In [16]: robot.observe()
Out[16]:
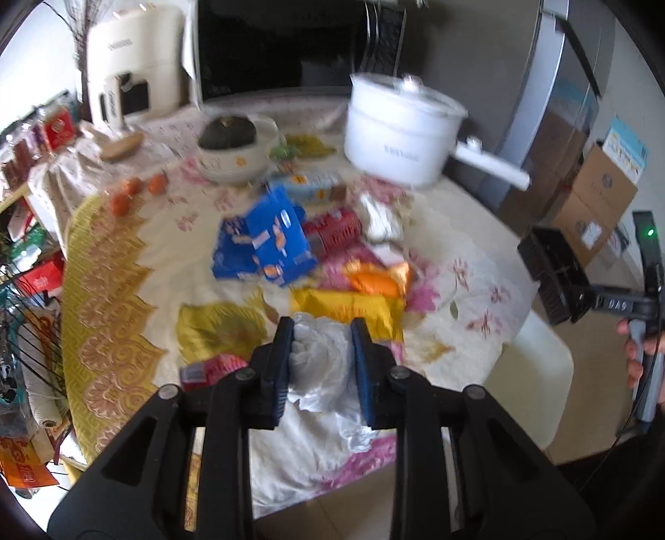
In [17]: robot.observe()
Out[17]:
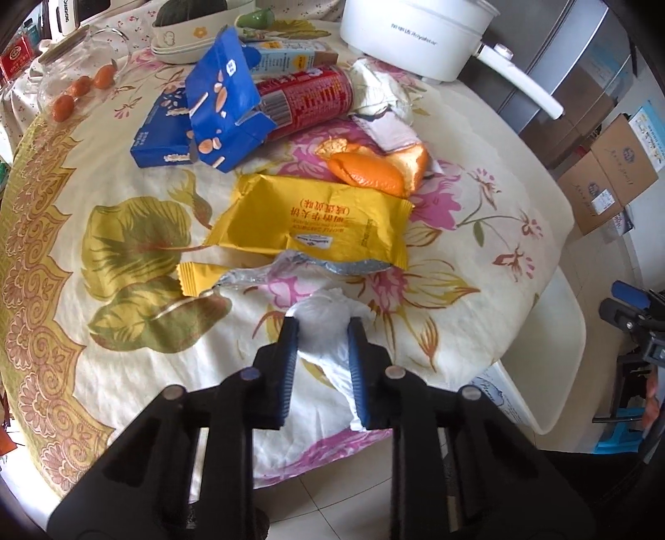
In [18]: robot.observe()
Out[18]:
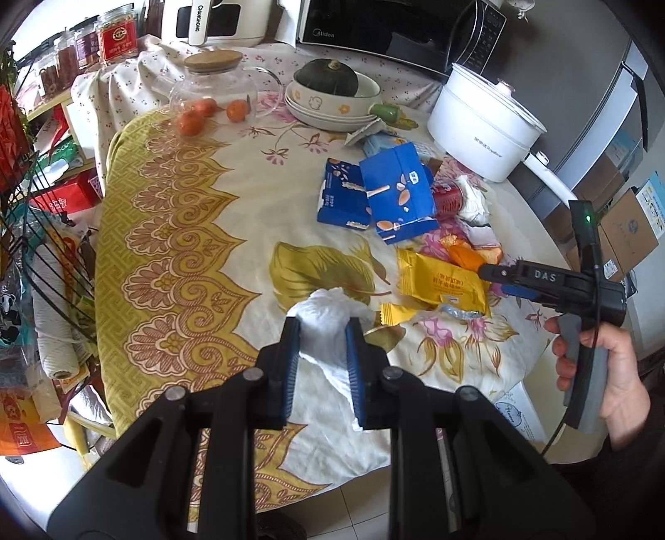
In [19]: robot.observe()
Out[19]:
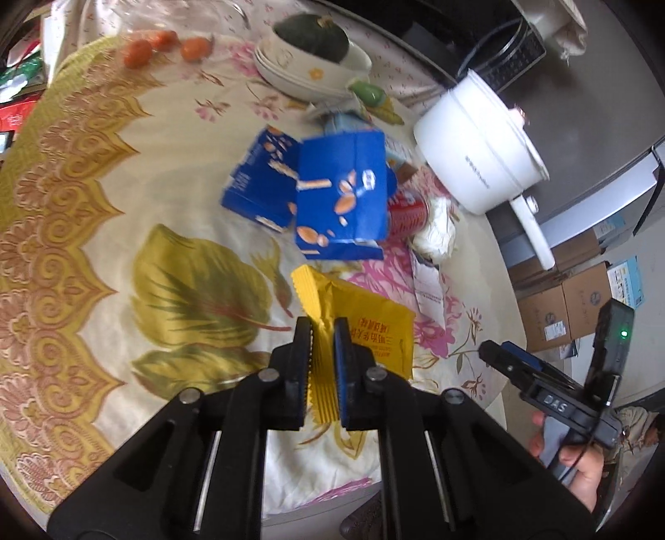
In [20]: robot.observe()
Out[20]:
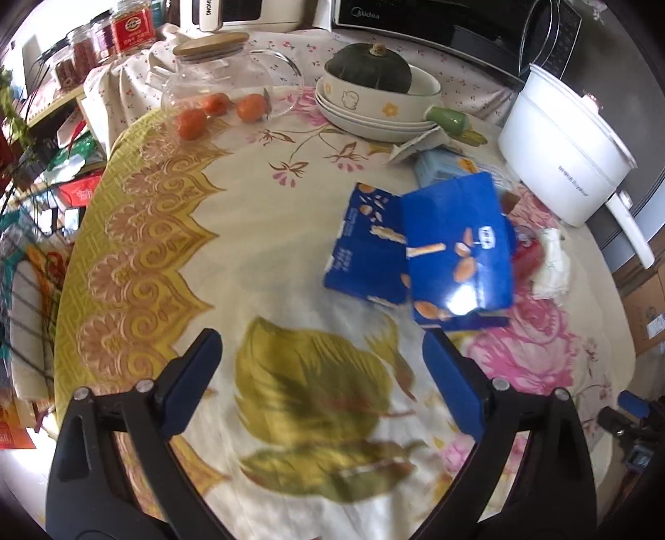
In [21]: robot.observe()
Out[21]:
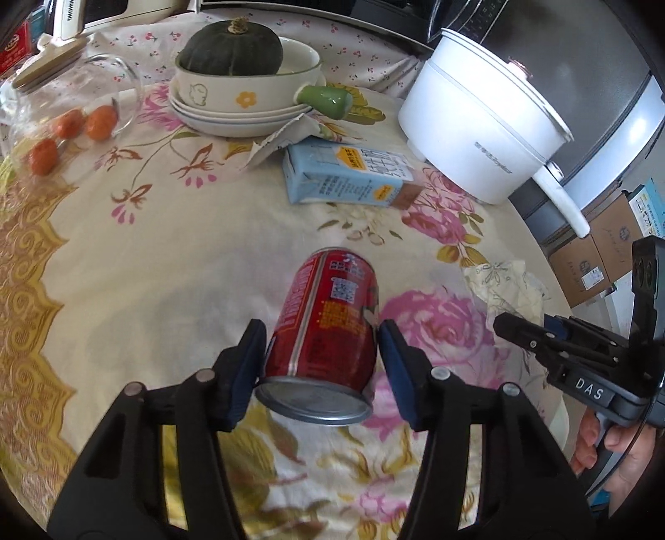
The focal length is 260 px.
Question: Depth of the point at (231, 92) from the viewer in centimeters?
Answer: 16.4

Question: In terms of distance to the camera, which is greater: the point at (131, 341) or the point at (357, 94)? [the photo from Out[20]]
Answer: point at (357, 94)

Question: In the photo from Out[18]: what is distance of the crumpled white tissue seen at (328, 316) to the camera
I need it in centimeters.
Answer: 12.1

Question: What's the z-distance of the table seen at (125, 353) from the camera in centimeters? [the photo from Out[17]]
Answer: 11.9

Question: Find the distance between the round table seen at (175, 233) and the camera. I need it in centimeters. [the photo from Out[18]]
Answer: 23.4

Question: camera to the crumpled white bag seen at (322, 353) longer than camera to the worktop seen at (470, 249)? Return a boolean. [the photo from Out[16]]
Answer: False

